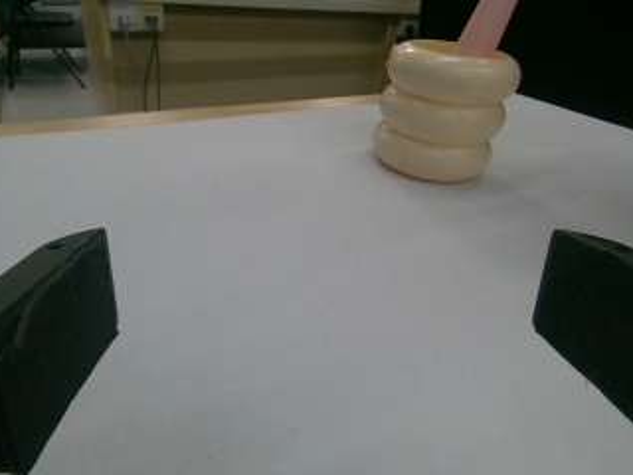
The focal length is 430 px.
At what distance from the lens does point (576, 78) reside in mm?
883

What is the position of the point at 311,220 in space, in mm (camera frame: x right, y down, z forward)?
(-4, -12, 297)

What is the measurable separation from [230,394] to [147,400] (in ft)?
0.107

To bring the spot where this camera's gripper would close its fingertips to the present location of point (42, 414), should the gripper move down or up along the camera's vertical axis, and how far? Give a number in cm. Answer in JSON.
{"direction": "down", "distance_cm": 2.6}

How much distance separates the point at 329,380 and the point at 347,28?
68.79 inches

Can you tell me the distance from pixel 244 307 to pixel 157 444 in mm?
79

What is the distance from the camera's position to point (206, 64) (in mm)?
1517

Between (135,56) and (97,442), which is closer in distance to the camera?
(97,442)

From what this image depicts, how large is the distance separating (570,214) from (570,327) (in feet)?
1.006

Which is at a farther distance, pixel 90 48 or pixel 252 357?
pixel 90 48

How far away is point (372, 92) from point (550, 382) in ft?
6.038

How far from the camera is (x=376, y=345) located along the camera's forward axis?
0.207 meters

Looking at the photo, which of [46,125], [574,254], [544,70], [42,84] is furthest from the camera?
[42,84]

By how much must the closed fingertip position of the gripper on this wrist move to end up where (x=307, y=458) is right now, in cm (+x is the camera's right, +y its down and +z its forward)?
(-0.3, 7.8, 4.3)

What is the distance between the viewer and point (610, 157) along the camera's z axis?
491 mm

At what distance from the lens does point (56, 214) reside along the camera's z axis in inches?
10.33

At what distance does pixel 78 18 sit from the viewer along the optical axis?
2615mm

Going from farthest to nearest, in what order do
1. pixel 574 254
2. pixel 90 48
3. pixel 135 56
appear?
pixel 90 48, pixel 135 56, pixel 574 254

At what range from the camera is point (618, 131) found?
0.568m

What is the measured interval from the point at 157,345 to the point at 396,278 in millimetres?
138

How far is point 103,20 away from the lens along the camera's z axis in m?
1.308

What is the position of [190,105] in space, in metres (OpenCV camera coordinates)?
(-0.471, -0.492, 1.569)

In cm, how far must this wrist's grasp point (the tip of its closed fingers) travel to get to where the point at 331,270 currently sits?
14.2

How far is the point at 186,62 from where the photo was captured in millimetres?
1484

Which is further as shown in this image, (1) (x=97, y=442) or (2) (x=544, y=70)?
(2) (x=544, y=70)

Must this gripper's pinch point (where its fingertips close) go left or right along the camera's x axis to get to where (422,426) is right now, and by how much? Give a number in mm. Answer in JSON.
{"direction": "right", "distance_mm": 42}

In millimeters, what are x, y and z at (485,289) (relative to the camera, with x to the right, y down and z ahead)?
(97, 30, 257)
